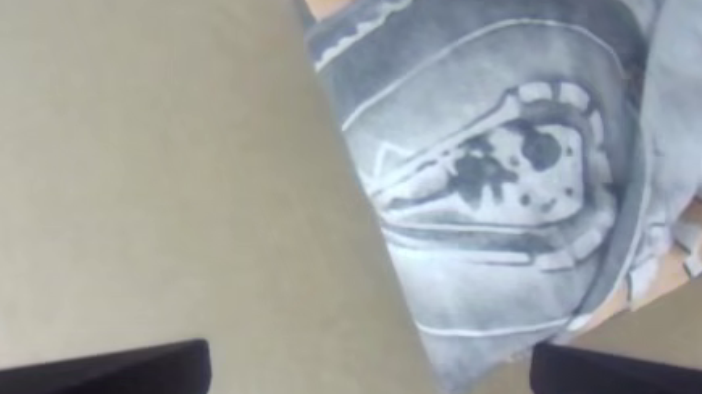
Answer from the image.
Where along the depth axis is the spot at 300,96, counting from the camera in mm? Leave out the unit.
221
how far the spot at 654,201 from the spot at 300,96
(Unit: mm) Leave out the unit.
139
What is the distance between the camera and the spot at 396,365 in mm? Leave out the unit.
206
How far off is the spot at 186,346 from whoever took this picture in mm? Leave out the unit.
101
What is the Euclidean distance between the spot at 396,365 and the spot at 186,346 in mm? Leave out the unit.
122
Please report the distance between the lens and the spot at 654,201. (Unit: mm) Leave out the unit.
165
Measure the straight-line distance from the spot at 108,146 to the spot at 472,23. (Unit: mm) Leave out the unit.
145
